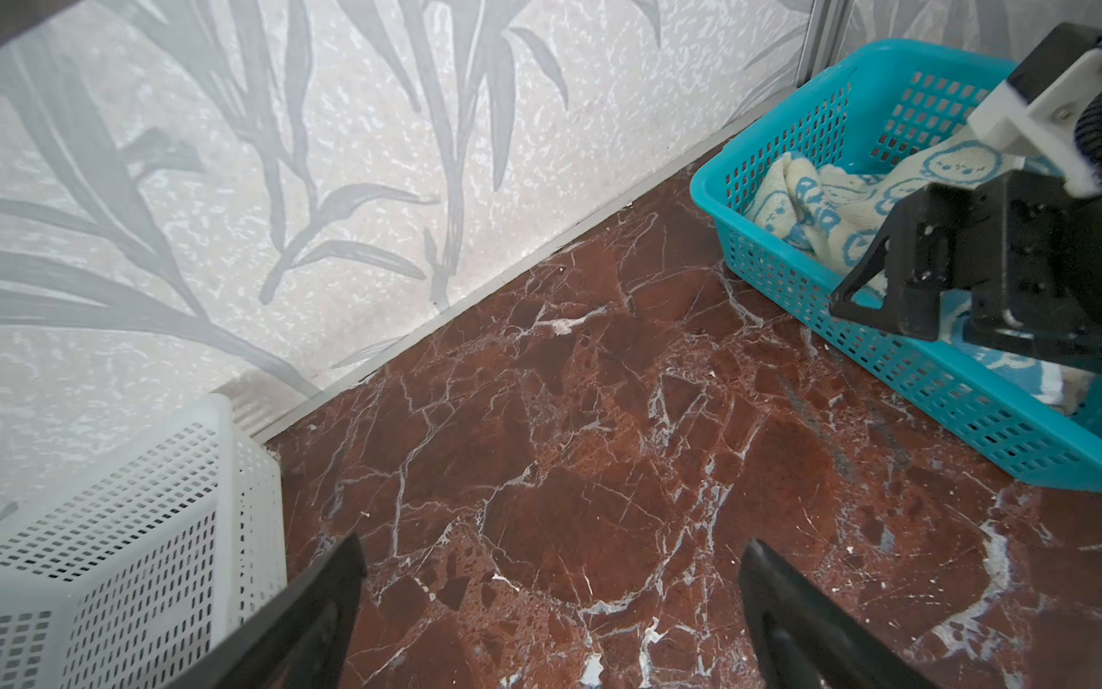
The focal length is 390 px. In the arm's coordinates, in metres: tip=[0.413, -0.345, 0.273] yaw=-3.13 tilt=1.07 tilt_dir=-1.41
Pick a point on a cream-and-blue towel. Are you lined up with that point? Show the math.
Cream-and-blue towel: at (799, 202)
Spot straight below the gripper: (632, 601)
Gap right in the image ≈ 0.179 m
Gap up in the image ≈ 0.258 m
Image right, in the arm's axes = (cos(yaw), sin(yaw)) = (cos(-3.13), sin(-3.13)) = (-1.000, -0.012)
Image up, in the arm's axes = (-sin(yaw), cos(yaw)) = (0.012, -1.000)
Move = gap right × image right + gap up × image up = 0.179 × (-1.000, -0.012) + 0.258 × (0.012, -1.000) = (-0.176, -0.260) m
New position = tip + move = (0.413, -0.345) + (-0.176, -0.260) = (0.237, -0.605) m
Length of the move = √((-0.176)² + (-0.260)²) = 0.314 m
Lined up (within 0.02 m)? 0.314 ≥ 0.02, so no
